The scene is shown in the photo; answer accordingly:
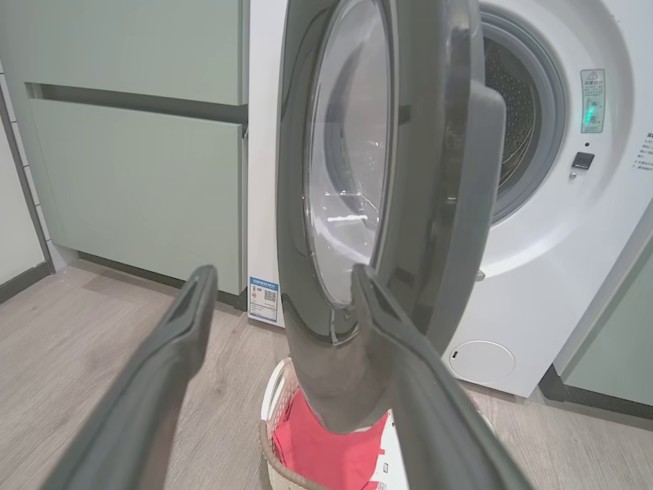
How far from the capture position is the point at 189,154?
2.079 ft

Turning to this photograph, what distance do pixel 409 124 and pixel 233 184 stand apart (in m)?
0.561

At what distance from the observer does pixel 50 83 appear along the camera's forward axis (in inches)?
24.67

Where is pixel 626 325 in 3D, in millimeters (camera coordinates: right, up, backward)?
(485, -130, -590)

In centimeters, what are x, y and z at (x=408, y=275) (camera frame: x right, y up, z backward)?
(3.2, -1.2, -14.1)

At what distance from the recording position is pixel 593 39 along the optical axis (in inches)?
16.68

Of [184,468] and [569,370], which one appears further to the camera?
[569,370]

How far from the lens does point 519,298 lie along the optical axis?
60.9cm

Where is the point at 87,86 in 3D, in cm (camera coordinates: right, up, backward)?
(-46.0, 30.7, -61.0)

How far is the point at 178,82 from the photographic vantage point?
0.565 m

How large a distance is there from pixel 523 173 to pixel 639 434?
0.609 meters

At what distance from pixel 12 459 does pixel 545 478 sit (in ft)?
2.905

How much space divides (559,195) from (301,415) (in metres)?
0.504

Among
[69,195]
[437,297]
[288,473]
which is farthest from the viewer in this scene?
[69,195]

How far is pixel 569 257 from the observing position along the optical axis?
1.810 feet

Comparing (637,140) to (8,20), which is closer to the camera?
(637,140)

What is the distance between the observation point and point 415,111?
0.125 m

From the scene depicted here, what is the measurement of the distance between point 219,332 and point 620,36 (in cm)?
85.0

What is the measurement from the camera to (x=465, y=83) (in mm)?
120

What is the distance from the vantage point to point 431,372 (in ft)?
0.230

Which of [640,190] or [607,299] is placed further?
[607,299]

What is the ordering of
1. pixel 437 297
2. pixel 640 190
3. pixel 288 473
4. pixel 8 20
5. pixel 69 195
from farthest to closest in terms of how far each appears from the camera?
pixel 69 195 → pixel 8 20 → pixel 640 190 → pixel 288 473 → pixel 437 297

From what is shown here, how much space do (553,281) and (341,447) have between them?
0.418m
